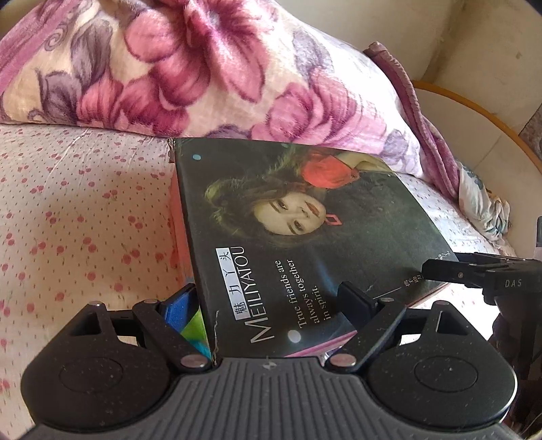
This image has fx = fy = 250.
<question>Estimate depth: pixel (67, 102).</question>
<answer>approximately 35.7 cm</answer>
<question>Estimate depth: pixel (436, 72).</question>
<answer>approximately 122.9 cm</answer>
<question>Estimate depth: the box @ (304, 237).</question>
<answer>approximately 17.3 cm</answer>
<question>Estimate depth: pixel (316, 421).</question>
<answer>approximately 4.0 cm</answer>
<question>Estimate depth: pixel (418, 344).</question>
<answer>approximately 6.1 cm</answer>
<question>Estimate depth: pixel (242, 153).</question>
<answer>approximately 21.4 cm</answer>
